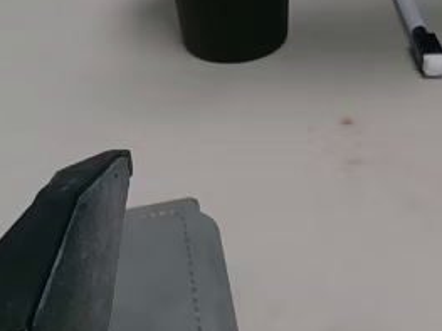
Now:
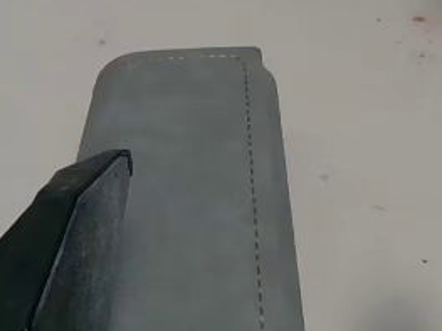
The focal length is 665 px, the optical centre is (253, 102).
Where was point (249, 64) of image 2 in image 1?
[188, 218]
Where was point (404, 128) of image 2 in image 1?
[343, 245]
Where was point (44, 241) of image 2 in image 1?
on the gripper
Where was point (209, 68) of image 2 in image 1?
[149, 226]
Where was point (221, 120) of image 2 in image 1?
[166, 282]
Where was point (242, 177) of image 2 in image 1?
out of view
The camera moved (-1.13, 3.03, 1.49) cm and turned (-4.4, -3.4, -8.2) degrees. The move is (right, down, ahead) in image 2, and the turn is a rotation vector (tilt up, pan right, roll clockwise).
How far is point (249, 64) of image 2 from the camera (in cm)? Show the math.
Same point in image 1: (188, 218)
Lens distortion: small
With the camera's turn undone = (188, 218) rotated by (4.4, 3.4, 8.2) degrees = (216, 158)
Shift in y = 158 - 64 = 94 px
Pixels from centre = 158 - 102 = 56 px
Depth = (focal length * move down - pixels from centre * move ahead) / shift = (665 * 3.03 - 56 * 1.49) / 94 = (2014.95 - 83.44) / 94 = 1931.51 / 94 = 20.5 cm
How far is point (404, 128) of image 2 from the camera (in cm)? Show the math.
Same point in image 1: (343, 245)
Lens distortion: small
With the camera's turn undone = (343, 245) rotated by (4.4, 3.4, 8.2) degrees = (364, 208)
Shift in y = 208 - 128 = 80 px
Pixels from centre = 208 - 102 = 106 px
Depth = (focal length * move down - pixels from centre * move ahead) / shift = (665 * 3.03 - 106 * 1.49) / 80 = (2014.95 - 157.94) / 80 = 1857.01 / 80 = 23.2 cm
